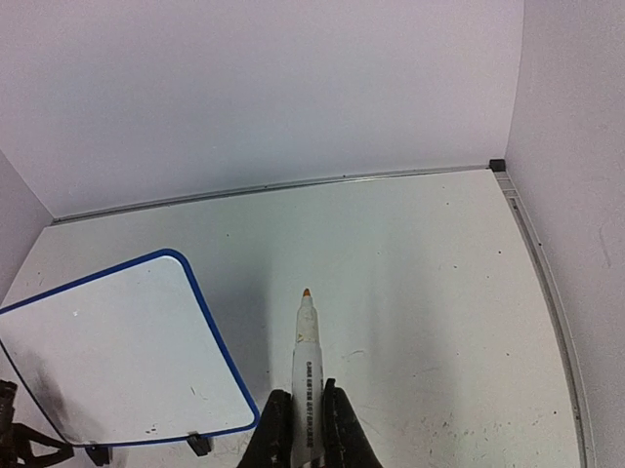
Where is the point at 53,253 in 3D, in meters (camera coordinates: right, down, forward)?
(-0.618, 0.048, 0.664)

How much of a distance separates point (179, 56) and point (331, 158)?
31.7 cm

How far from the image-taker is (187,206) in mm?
642

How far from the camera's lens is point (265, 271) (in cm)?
48.9

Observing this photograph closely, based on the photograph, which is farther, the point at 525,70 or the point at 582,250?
the point at 525,70

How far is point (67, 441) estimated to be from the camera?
0.31 meters

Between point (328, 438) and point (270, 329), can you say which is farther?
point (270, 329)

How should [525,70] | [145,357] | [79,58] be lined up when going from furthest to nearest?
[79,58]
[525,70]
[145,357]

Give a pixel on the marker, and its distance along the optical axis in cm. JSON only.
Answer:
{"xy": [306, 341], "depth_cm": 11.0}

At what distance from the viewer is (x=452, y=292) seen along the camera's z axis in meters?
0.40

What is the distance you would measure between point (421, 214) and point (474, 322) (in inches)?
7.53

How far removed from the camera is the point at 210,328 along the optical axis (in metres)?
0.29

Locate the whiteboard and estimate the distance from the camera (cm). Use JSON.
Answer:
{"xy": [117, 351], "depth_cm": 29.2}

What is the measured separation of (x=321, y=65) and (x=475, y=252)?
350mm

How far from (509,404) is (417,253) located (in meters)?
0.24

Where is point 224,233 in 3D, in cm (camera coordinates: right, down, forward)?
(-13.9, -0.2, 56.4)

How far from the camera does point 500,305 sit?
1.206ft

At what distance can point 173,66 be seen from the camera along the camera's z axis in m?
0.47

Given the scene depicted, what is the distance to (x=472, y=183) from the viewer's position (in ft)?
1.69
